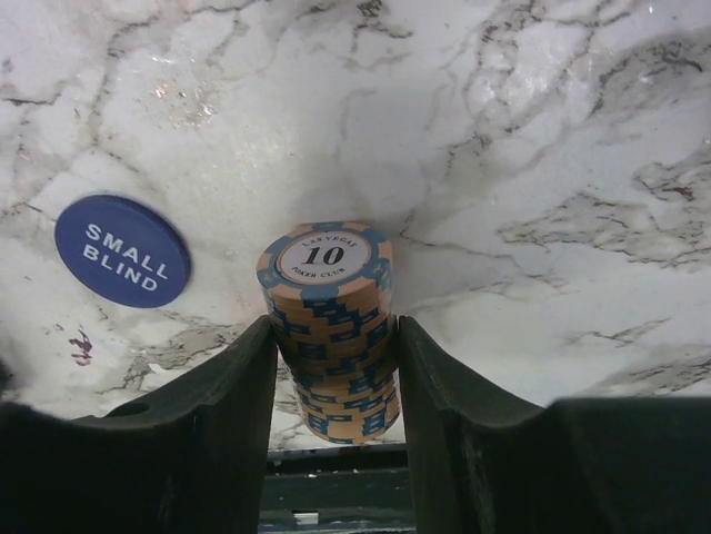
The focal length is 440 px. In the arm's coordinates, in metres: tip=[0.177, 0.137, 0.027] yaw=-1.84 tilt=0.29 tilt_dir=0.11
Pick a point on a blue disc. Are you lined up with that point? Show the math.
Blue disc: at (117, 245)
Going straight down, the gripper lands at: (341, 327)
Gap right in the image: about -0.083 m
Gap up in the image: about 0.022 m
Image right, in the arm's axes = (cos(yaw), sin(yaw)) = (cos(-1.84), sin(-1.84)) = (-0.266, -0.964)
Image up, in the arm's axes = (-sin(yaw), cos(yaw)) = (0.964, -0.266)
Move = gap right * image right + gap up * image up = -0.083 * (-0.266, -0.964) + 0.022 * (0.964, -0.266) = (0.043, 0.074) m
Target = tip + move = (0.177, 0.137) + (0.043, 0.074) = (0.220, 0.211) m
Distance to move = sqrt(0.043^2 + 0.074^2) = 0.086 m
Lined up (within 0.02 m)? 0.086 >= 0.02, so no
